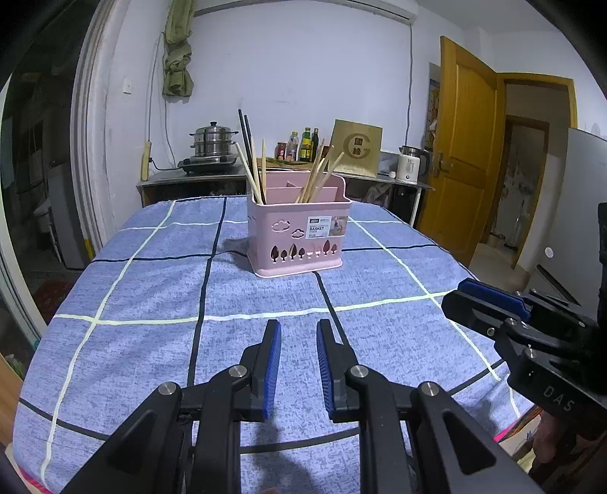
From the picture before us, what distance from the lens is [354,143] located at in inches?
45.22

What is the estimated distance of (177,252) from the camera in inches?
14.90

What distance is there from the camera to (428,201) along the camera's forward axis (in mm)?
1420

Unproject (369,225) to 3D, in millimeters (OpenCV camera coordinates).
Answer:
(175, -102, 570)

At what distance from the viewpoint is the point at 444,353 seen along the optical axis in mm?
228

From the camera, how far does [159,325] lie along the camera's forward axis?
0.233 metres

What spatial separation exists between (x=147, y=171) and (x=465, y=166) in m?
2.176

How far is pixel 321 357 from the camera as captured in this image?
0.095m

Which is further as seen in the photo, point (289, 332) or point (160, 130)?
point (160, 130)

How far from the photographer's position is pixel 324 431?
15.6cm

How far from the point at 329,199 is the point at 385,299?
0.180m

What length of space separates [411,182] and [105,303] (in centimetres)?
152.6

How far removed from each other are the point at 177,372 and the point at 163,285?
5.98 inches

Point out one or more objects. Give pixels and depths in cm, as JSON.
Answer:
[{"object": "yellow wooden door", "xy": [467, 152], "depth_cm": 125.7}, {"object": "steel steamer pot", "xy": [213, 143], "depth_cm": 117.0}, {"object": "square gold box", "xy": [357, 148], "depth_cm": 116.4}, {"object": "white kettle", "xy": [412, 163], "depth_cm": 122.2}, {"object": "blue checked cloth", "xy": [152, 304], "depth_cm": 25.9}, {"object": "pink basket", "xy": [300, 232], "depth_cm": 32.7}]

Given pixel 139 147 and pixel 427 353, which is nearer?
pixel 427 353

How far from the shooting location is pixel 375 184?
58.85 inches

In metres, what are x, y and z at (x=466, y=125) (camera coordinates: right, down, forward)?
(1.207, -1.019, 1.140)

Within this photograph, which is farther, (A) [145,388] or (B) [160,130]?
(B) [160,130]
